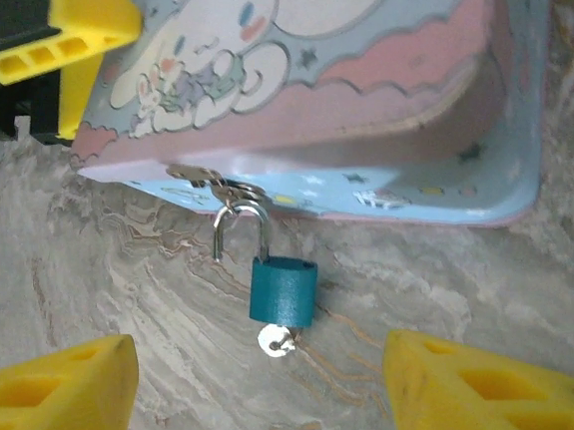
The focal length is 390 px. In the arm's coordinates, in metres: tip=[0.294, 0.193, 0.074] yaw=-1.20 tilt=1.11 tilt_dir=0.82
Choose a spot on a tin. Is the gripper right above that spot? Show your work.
Tin: pixel (434, 64)
Going straight down, the gripper lands at: (374, 367)
Gap right in the picture ≈ 0.057 m
Gap up in the picture ≈ 0.042 m
Picture right, in the arm's axes = (cos(yaw), sin(yaw)) = (cos(-1.20), sin(-1.20)) = (0.362, -0.932)
Picture up, in the arm's axes = (-sin(yaw), cos(yaw)) = (0.932, 0.362)
Move = gap right × picture right + gap up × picture up = 0.057 × (0.362, -0.932) + 0.042 × (0.932, 0.362) = (0.060, -0.038) m
New position = tip + move = (0.294, 0.193) + (0.060, -0.038) = (0.354, 0.155) m
Distance to move = √(0.060² + (-0.038)²) = 0.071 m
Lined up (within 0.02 m)? 0.071 ≥ 0.02, so no
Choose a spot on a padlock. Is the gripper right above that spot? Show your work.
Padlock: pixel (284, 289)
Going straight down, the gripper lands at: (374, 367)
Gap right in the picture ≈ -0.017 m
Gap up in the picture ≈ 0.026 m
Picture right, in the arm's axes = (cos(yaw), sin(yaw)) = (cos(-1.20), sin(-1.20)) = (0.362, -0.932)
Picture up, in the arm's axes = (-sin(yaw), cos(yaw)) = (0.932, 0.362)
Move = gap right × picture right + gap up × picture up = -0.017 × (0.362, -0.932) + 0.026 × (0.932, 0.362) = (0.018, 0.025) m
New position = tip + move = (0.294, 0.193) + (0.018, 0.025) = (0.312, 0.218) m
Distance to move = √(0.018² + 0.025²) = 0.031 m
Lined up (within 0.02 m)? 0.031 ≥ 0.02, so no
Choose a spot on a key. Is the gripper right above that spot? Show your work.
Key: pixel (275, 339)
Going straight down, the gripper lands at: (374, 367)
Gap right in the picture ≈ -0.041 m
Gap up in the picture ≈ 0.014 m
Picture right, in the arm's axes = (cos(yaw), sin(yaw)) = (cos(-1.20), sin(-1.20)) = (0.362, -0.932)
Picture up, in the arm's axes = (-sin(yaw), cos(yaw)) = (0.932, 0.362)
Move = gap right × picture right + gap up × picture up = -0.041 × (0.362, -0.932) + 0.014 × (0.932, 0.362) = (-0.002, 0.043) m
New position = tip + move = (0.294, 0.193) + (-0.002, 0.043) = (0.292, 0.236) m
Distance to move = √((-0.002)² + 0.043²) = 0.043 m
Lined up (within 0.02 m)? 0.043 ≥ 0.02, so no
